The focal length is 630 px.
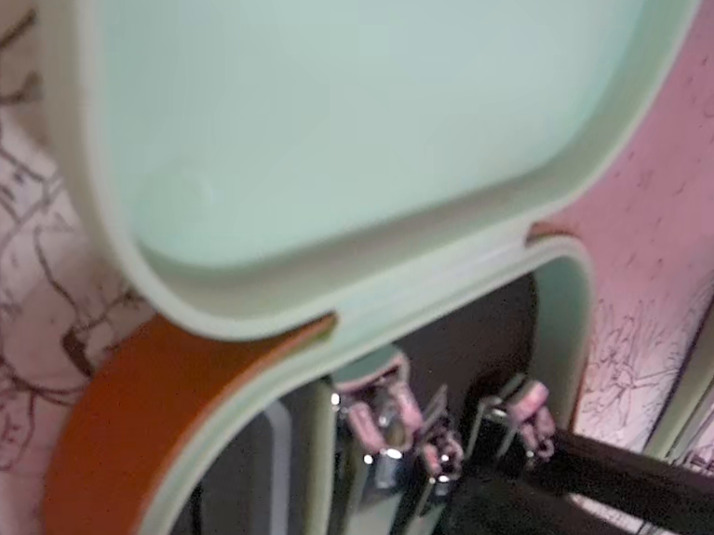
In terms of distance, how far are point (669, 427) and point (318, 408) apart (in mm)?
238

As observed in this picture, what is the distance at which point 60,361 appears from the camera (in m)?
0.07

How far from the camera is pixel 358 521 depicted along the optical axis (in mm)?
99

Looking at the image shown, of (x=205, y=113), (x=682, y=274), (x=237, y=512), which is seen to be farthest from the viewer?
(x=682, y=274)

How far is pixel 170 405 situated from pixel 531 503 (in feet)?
0.25

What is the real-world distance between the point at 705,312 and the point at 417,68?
241 mm

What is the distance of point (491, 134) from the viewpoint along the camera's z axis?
8.7 centimetres

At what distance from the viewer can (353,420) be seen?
0.296ft

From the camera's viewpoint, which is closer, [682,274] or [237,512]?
[237,512]

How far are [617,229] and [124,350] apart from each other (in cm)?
14.9

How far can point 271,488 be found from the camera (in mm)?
83

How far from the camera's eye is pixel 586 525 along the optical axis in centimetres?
11.8

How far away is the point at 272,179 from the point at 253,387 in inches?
0.82

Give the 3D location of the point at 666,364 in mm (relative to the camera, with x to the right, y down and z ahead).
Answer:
(104, 35, 267)

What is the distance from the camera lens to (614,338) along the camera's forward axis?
21.7 centimetres

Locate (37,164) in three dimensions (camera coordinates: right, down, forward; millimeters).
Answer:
(-33, -11, 62)

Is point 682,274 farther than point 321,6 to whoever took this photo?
Yes

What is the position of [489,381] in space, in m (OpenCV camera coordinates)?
(0.022, 0.020, 0.125)

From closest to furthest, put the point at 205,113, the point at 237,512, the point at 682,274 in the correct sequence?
1. the point at 205,113
2. the point at 237,512
3. the point at 682,274

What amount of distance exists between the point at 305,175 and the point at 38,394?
3.9cm

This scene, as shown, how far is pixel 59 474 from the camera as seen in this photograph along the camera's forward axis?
0.07 meters

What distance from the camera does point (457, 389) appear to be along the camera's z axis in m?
0.12
